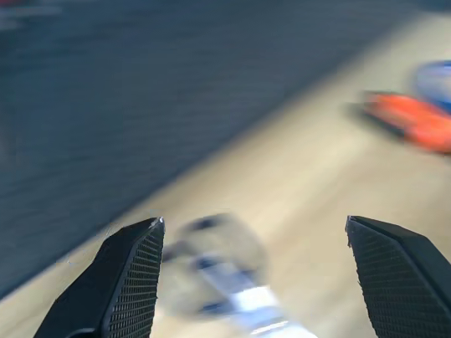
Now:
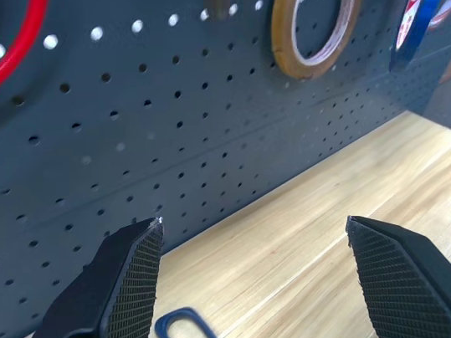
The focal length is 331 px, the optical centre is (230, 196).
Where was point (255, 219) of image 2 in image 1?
[270, 139]
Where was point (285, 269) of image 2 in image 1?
[303, 181]
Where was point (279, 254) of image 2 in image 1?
[296, 168]
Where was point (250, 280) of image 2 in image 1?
[269, 194]
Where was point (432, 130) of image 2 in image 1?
out of view
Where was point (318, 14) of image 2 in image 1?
out of view
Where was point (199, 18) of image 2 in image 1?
out of view
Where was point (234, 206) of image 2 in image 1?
[248, 128]
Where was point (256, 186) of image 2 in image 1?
[268, 106]
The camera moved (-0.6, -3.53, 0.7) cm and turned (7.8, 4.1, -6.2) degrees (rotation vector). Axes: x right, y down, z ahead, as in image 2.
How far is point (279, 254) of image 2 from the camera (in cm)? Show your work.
Same point in image 1: (296, 168)
Lens distortion: small
Without the rotation = (296, 168) rotated by (-7.8, -4.1, 6.2) degrees = (272, 219)
Shift in y = 219 - 254 = -35 px
Pixels from centre = 219 - 196 = 23 px
Depth = (focal length · move down - pixels from centre · move ahead) / shift = (331 · (-3.53) - 23 · 0.7) / (-35) = (-1168.43 - 16.1) / (-35) = -1184.53 / (-35) = 33.8 cm
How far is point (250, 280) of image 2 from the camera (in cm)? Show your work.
Same point in image 1: (269, 194)
Lens distortion: small
Without the rotation = (269, 194) rotated by (-7.8, -4.1, 6.2) degrees = (243, 242)
Shift in y = 242 - 280 = -38 px
Pixels from centre = 242 - 196 = 46 px
Depth = (focal length · move down - pixels from centre · move ahead) / shift = (331 · (-3.53) - 46 · 0.7) / (-38) = (-1168.43 - 32.2) / (-38) = -1200.63 / (-38) = 31.6 cm
